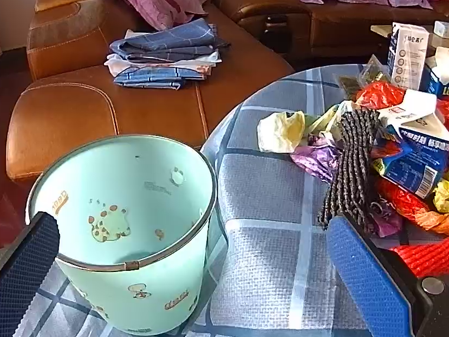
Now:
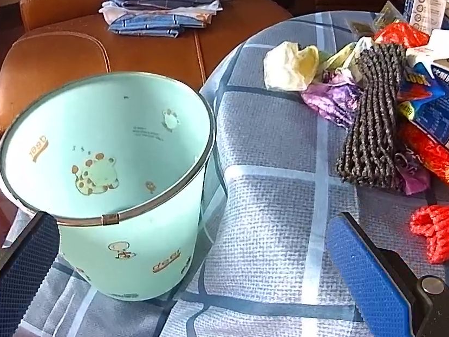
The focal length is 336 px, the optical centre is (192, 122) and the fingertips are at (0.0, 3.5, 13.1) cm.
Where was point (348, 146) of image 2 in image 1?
[327, 201]
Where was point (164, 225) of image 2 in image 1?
[174, 269]
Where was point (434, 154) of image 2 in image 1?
[405, 201]
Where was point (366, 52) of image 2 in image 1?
[346, 116]
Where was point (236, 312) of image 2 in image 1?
out of view
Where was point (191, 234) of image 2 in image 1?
[197, 277]
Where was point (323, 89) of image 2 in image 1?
[308, 150]
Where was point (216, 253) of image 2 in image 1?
[220, 291]
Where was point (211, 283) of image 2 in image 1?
[216, 316]
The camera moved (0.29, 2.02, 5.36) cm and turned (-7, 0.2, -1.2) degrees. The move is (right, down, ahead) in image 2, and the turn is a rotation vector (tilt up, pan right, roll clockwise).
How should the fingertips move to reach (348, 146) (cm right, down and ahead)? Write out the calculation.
In image 1: (327, 201)
Lens distortion: large, but it mostly cancels out here
With the camera's turn undone = (327, 201) rotated by (7, -0.2, 1.2) degrees = (322, 161)
Parallax in x = 322 − 348 = -26 px
Pixels from centre = 322 − 192 = 130 px
Depth = (focal length × move right − pixels from centre × move ahead) ÷ parallax = (336 × 0.29 − 130 × 5.36) ÷ (-26) = (97.44 − 696.8) ÷ (-26) = -599.36 ÷ (-26) = 23.1 cm
Right of the camera ≈ 11.7 cm
Down from the camera ≈ 1.8 cm
From the fingertips = (right, down, depth) − fingertips = (11.7, 1.8, 23.1) − (0.0, 3.5, 13.1) = (11.7, -1.7, 10.0) cm
Would closing now pinch that exact spot? no
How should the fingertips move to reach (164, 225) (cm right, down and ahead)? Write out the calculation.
In image 1: (174, 269)
Lens distortion: too large to triangulate
Depth by eye ≈ 27.2 cm
Right of the camera ≈ -2.4 cm
Down from the camera ≈ 8.6 cm
From the fingertips = (right, down, depth) − fingertips = (-2.4, 8.6, 27.2) − (0.0, 3.5, 13.1) = (-2.4, 5.1, 14.1) cm
Would closing now pinch that exact spot? no
